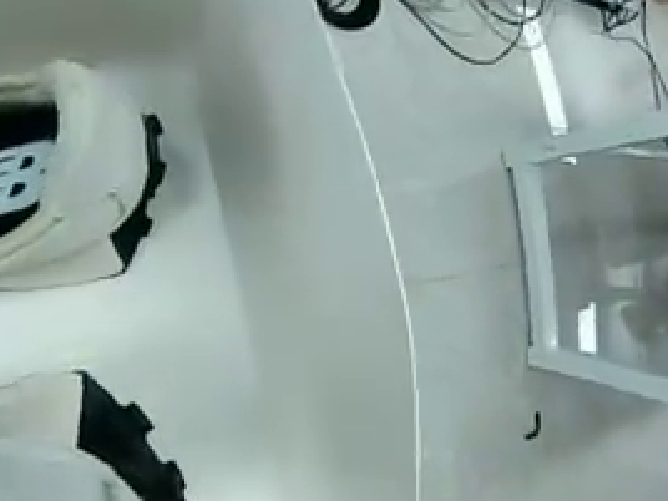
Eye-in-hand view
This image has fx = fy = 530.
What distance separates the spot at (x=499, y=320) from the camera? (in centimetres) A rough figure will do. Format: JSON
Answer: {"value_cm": 130}
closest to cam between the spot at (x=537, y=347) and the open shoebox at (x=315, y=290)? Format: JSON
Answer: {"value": "open shoebox at (x=315, y=290)"}
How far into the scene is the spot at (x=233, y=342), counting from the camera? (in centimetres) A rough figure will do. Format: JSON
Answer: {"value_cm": 26}
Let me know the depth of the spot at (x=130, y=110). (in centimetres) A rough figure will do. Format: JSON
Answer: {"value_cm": 17}
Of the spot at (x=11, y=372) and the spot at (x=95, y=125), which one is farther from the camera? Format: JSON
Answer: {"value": "spot at (x=11, y=372)"}
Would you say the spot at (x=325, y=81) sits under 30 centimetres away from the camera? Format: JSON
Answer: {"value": true}
